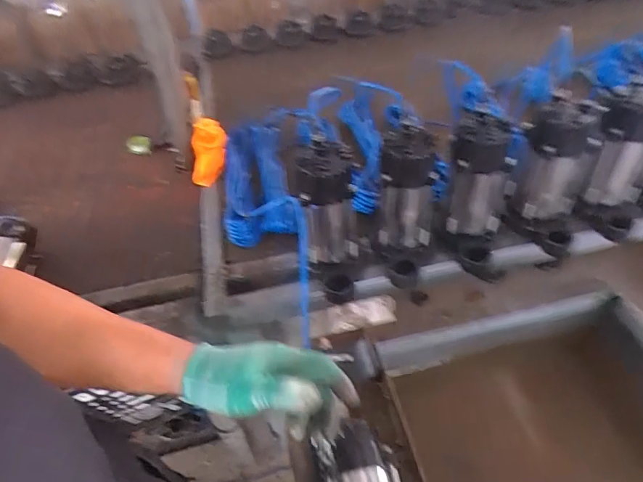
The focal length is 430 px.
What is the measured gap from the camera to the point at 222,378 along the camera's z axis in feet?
1.304

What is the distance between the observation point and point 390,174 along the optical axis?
0.668 m

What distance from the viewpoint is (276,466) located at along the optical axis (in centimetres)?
130.2

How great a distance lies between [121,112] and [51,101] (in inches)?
13.26

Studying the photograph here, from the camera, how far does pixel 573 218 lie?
0.787 m

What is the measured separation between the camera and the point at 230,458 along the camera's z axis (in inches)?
51.32

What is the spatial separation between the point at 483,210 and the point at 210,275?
0.509 meters

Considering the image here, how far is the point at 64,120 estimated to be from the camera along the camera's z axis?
127.6 centimetres

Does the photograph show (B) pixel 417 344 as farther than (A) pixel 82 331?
Yes

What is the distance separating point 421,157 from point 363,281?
25.1cm

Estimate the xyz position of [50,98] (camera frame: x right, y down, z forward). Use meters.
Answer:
(-0.856, -0.451, 1.350)

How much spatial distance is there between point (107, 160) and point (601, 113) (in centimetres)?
118.3

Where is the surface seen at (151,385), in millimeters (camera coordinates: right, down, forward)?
(-165, 140, 414)

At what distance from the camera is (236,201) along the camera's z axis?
32.51 inches

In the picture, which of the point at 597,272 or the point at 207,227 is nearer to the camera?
the point at 207,227

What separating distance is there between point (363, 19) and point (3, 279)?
4.474 ft

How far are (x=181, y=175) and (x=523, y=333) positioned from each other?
34.13 inches

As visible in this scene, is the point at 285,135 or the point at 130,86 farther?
the point at 130,86

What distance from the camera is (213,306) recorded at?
2.465ft

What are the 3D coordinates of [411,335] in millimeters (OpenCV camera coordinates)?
(146, 153, 691)

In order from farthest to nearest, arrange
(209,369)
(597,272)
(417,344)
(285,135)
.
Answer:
(597,272) > (285,135) > (417,344) > (209,369)

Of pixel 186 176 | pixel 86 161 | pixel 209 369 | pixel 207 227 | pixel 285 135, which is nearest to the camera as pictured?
pixel 209 369

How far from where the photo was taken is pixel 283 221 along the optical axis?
82.5 cm
